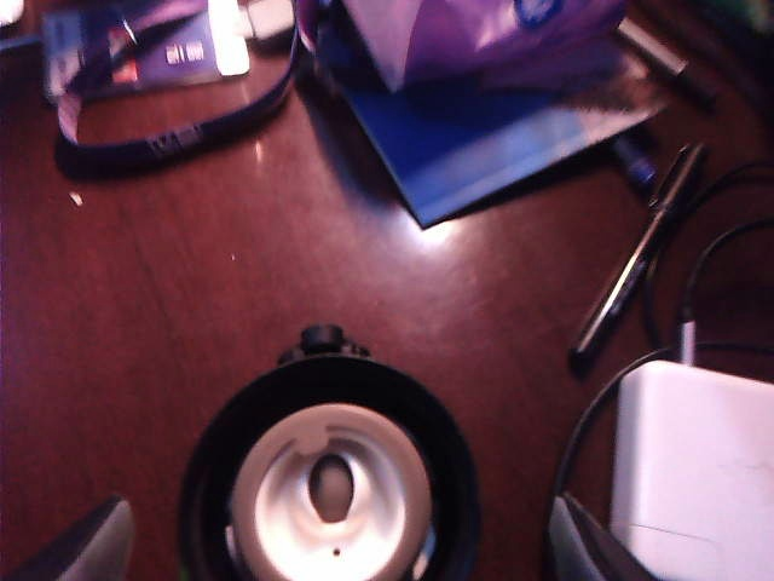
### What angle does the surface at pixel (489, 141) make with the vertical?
82°.

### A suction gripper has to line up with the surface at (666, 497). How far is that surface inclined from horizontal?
3°.

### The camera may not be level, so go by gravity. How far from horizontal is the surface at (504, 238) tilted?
0°.

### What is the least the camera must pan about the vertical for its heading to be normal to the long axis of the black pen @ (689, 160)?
56°.

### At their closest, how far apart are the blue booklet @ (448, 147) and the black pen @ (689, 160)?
1 inch.

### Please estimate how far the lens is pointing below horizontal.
66°.

